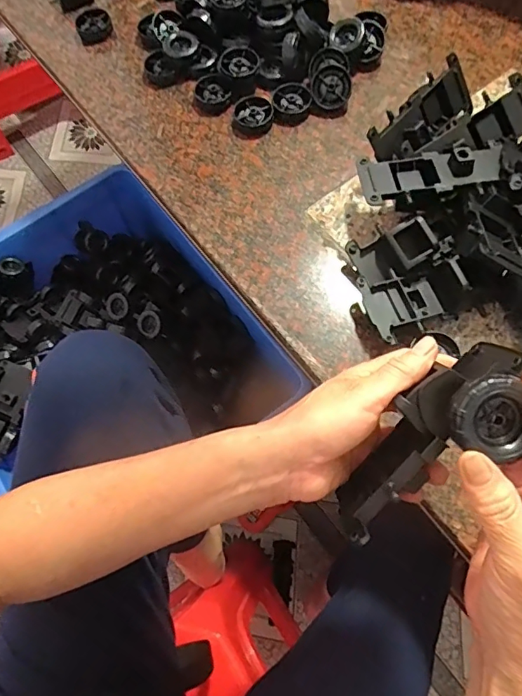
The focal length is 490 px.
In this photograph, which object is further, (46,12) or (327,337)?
(46,12)

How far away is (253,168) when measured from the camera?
0.57 m

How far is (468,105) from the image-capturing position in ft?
1.84

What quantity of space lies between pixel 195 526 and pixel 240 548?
2.460 feet

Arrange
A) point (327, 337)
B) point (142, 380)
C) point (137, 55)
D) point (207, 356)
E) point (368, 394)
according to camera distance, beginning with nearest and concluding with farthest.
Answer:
point (368, 394) < point (142, 380) < point (327, 337) < point (137, 55) < point (207, 356)

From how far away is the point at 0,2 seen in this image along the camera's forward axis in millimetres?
737

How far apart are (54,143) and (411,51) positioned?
1.20 meters

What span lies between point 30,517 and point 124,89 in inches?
22.10

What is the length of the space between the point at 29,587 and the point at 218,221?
391 millimetres

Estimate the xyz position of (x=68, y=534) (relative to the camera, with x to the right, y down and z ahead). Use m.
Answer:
(-0.114, 0.111, 0.289)

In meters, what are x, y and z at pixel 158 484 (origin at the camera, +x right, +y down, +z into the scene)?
(-0.061, 0.082, 0.291)

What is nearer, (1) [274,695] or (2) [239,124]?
(1) [274,695]

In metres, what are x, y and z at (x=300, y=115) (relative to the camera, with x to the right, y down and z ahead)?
(0.048, -0.283, 0.592)

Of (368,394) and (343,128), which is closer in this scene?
(368,394)

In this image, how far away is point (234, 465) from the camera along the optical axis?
0.29 meters

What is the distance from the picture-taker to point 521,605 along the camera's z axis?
0.24 metres

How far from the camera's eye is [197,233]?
0.54m

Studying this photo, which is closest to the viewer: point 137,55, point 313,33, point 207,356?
point 313,33

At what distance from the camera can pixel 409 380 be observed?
0.970 ft

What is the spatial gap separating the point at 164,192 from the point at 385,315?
292 millimetres

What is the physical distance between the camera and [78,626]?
0.39 meters

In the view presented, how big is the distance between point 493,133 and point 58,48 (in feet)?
1.89

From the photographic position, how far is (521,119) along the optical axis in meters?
0.52
